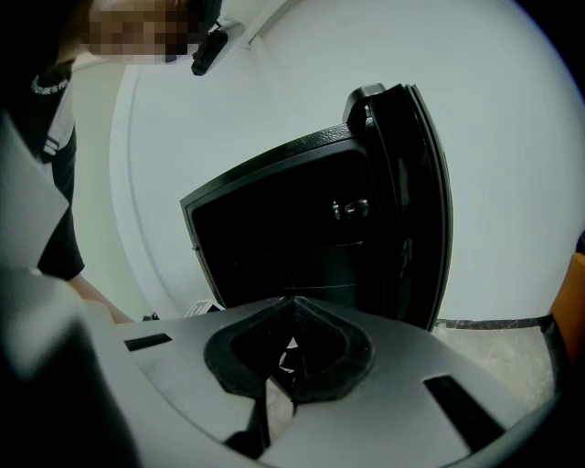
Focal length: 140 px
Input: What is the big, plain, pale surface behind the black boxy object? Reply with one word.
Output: Wall
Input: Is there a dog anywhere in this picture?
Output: No, there isn't.
Input: Say the depth of the spot at pixel (416,201). [meters]
Output: 0.09
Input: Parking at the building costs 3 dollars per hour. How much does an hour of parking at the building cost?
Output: An hour of parking costs 3 dollars.
Input: how far is the spot at pixel (416,201) from point (186,296) in real life
[meters]
Output: 0.77
Input: From where the camera sits, does point (192,209) lie nearer than point (313,154)?
Output: No.
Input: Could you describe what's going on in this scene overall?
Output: A wide-angle view from just behind a grey and black gripper shows a large, glossy black boxy object against a pale wall. A person in a dark top is partly visible on the left, with their face blurred out. A bit of something orange shows at the right edge.
